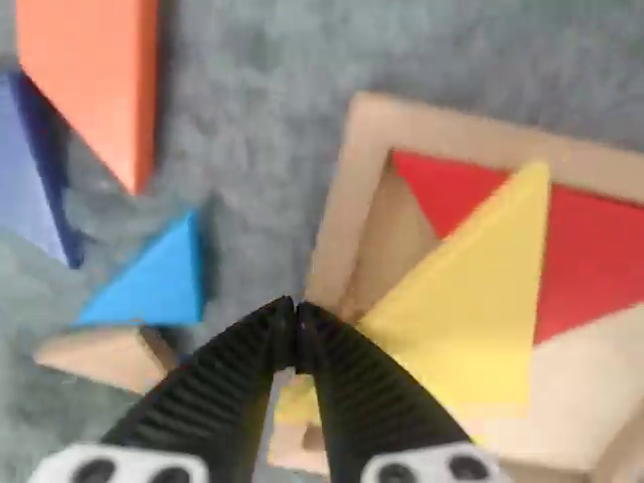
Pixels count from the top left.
How far is the spot at (206, 49) from me, looking through this camera? Measure in cm. -> 11.6 centimeters
How much distance separates the camera from the spot at (370, 28)? Measure in cm. -> 10.9 centimeters
For this image, determine the depth of the spot at (493, 316). Measure in cm. -> 12.6 centimeters
What's the distance from my viewpoint to the spot at (494, 63)? Measure in cm. -> 11.2 centimeters
From the camera, how far is the spot at (277, 127)? Measure in cm. -> 12.2 centimeters
Where along the depth axis is the spot at (190, 59), counting from the camera? Measure in cm. -> 11.7 centimeters
please estimate depth for the spot at (500, 78)
Measure in cm. -> 11.3 centimeters
